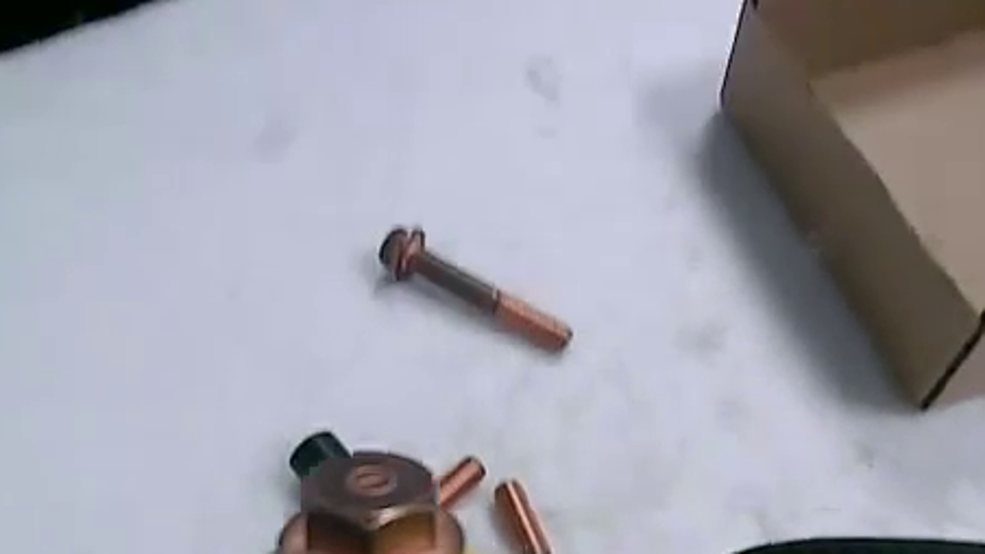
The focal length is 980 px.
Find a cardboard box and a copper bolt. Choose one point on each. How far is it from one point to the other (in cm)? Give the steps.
Cardboard box: at (925, 94), depth ≈ 38.0 cm
Copper bolt: at (406, 254), depth ≈ 35.1 cm
Difference in the image plane ≈ 20.9 cm
Depth difference = 38.0 - 35.1 = 2.9 cm
Straight-line distance = √(difference in the image plane² + depth difference²) = √(20.9² + 2.9²) = 21.1 cm
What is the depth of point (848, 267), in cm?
33.2
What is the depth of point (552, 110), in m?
0.395
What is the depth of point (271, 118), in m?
0.406
